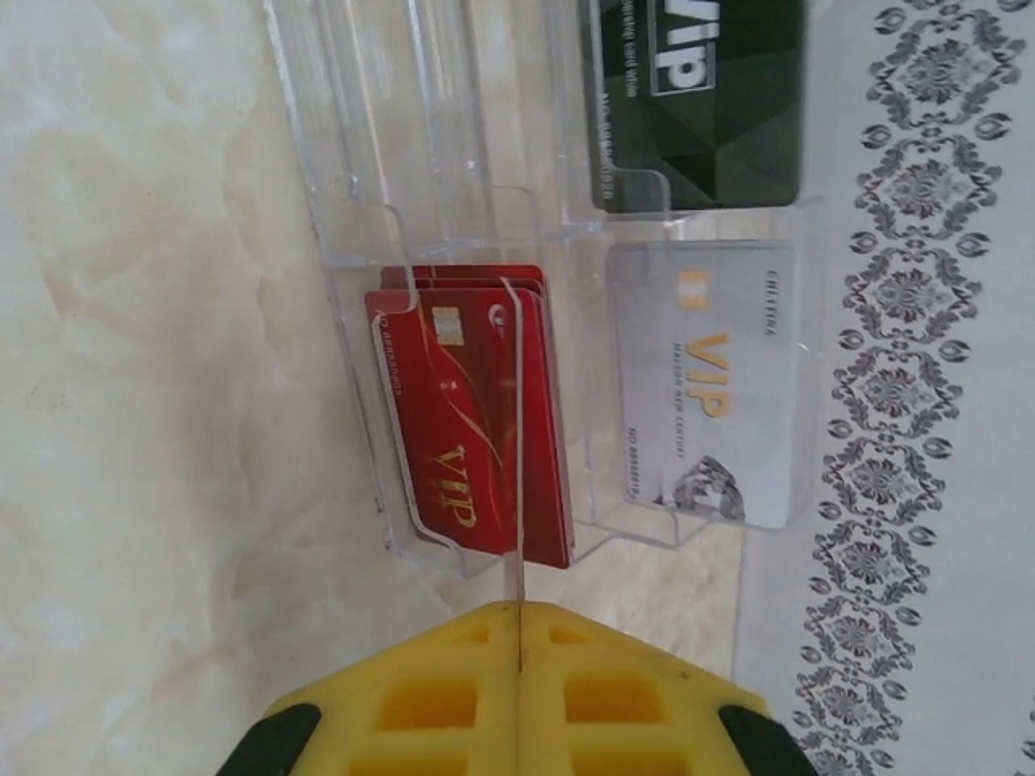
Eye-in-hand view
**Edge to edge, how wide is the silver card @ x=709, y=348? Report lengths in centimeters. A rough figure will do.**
5 centimeters.

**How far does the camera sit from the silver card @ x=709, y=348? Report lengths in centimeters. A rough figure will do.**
18 centimeters.

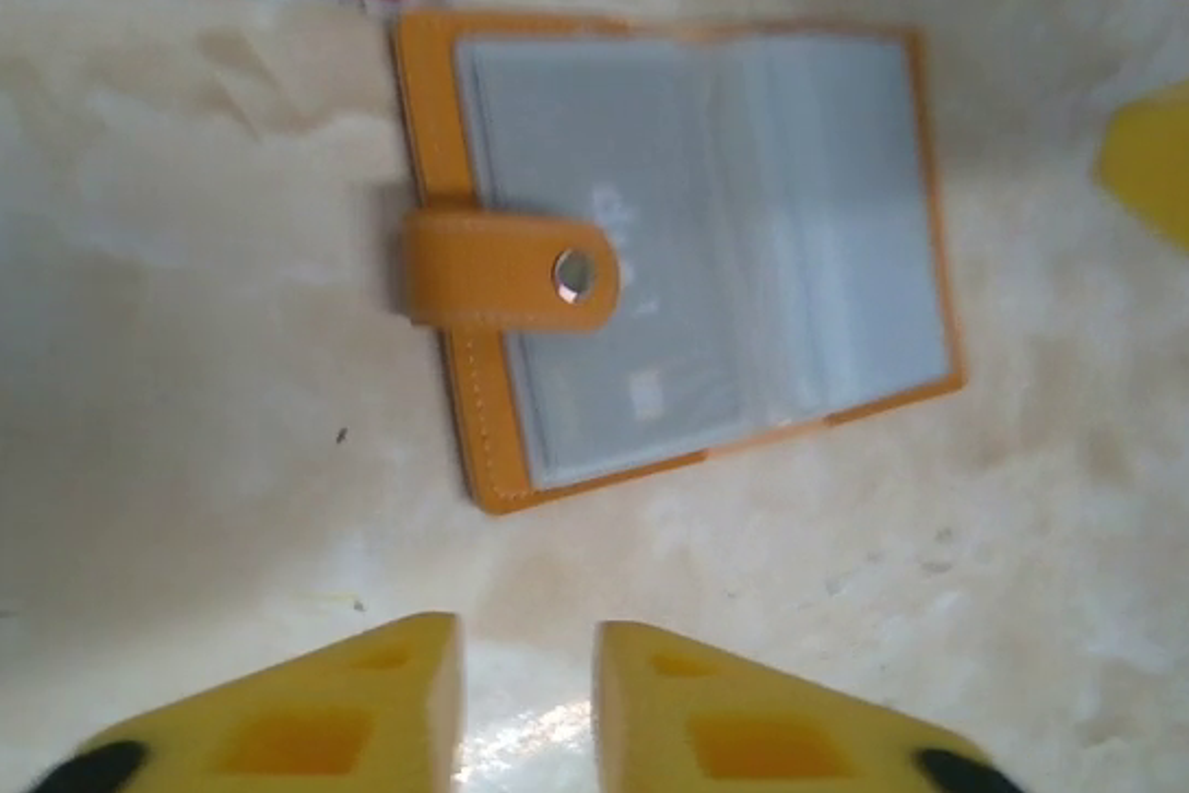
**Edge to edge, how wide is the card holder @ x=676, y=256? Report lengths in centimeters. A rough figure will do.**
10 centimeters.

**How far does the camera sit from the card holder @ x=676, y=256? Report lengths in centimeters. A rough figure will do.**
19 centimeters.

